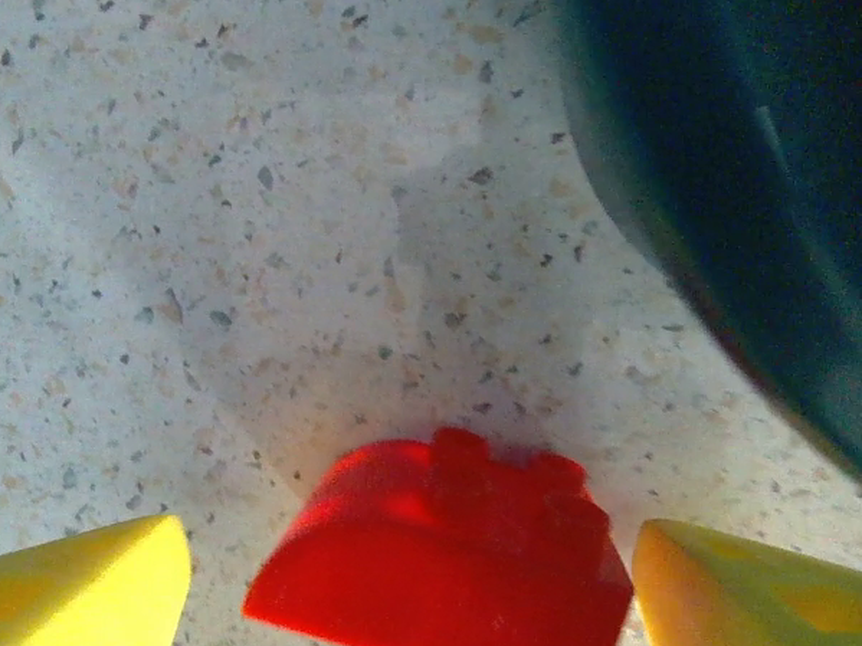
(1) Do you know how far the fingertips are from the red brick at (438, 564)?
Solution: 2.5cm.
